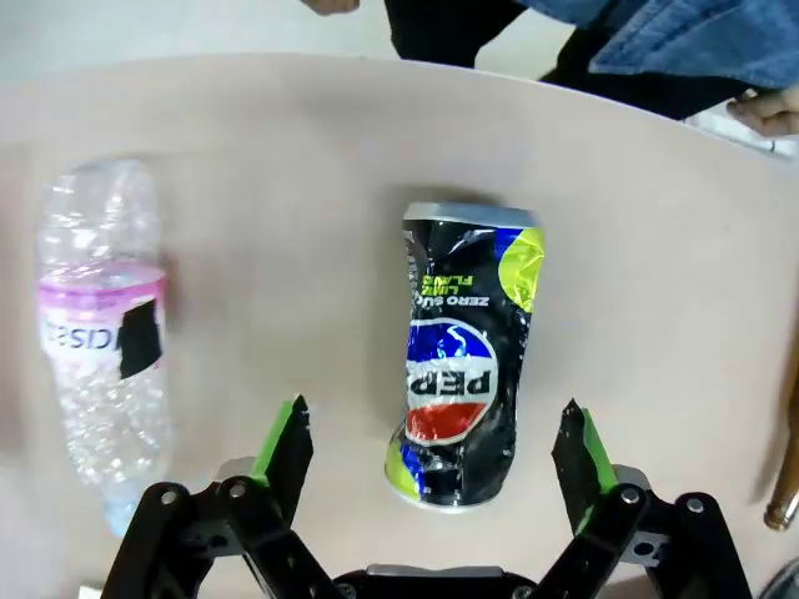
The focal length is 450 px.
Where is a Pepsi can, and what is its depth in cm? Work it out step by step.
Location: (465, 356)
Opposite edges: (407, 352), (522, 361)
Size in the image = √((522 − 407)² + (361 − 352)²) = 115 px
Actual size ≈ 4.1 cm
Depth = focal length × actual size / size in the image = 450 × 4.1 / 115 = 16.0 cm
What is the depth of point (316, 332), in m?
0.194
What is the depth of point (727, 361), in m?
0.210
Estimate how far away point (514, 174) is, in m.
0.182
